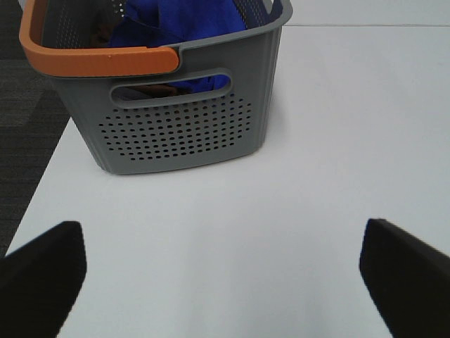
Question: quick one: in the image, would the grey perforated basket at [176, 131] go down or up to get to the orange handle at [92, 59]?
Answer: up

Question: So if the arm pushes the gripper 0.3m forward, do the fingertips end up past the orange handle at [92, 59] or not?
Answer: yes

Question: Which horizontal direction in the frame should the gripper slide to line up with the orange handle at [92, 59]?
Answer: left

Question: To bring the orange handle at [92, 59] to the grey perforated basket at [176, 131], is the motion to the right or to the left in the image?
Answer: right

